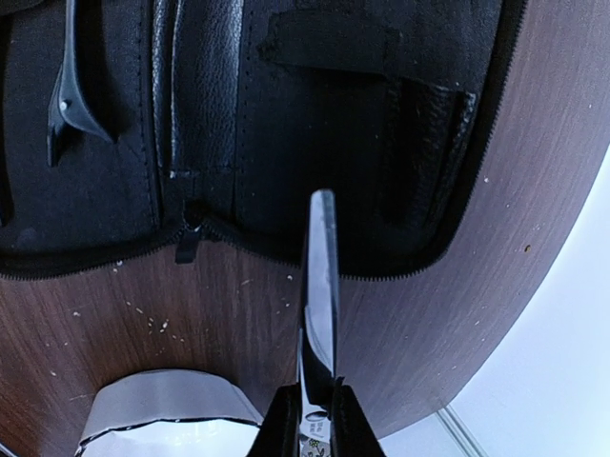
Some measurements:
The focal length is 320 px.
- depth from camera for the slim silver scissors at (321, 276)
I need it in centimeters. Use a full sentence.
- The camera sees the slim silver scissors at (321, 276) at a depth of 8.0 cm.
- depth from camera for point (382, 281)
I need it in centimeters. Use a full sentence.
- The camera sees point (382, 281) at a depth of 21.4 cm.
- depth from camera for point (90, 218)
I need it in centimeters. Use a full sentence.
- The camera sees point (90, 218) at a depth of 10.5 cm.
- depth from camera for point (505, 276)
I need it in centimeters. Use a full sentence.
- The camera sees point (505, 276) at a depth of 31.4 cm.
- depth from camera for point (158, 200)
I need it in centimeters. Use a full sentence.
- The camera sees point (158, 200) at a depth of 11.5 cm.
- depth from camera for point (270, 25)
I need it in centimeters. Use a full sentence.
- The camera sees point (270, 25) at a depth of 8.9 cm.
- Which is closer to the camera if you compare point (298, 406) and point (536, 119)? Use a full sentence.
- Between point (298, 406) and point (536, 119), the lens is nearest to point (298, 406).
- Work out how far the slim silver scissors at (321, 276) is from point (90, 218). I need it in centimeters. Use a full sentence.
- The actual distance between the slim silver scissors at (321, 276) and point (90, 218) is close to 9.3 cm.
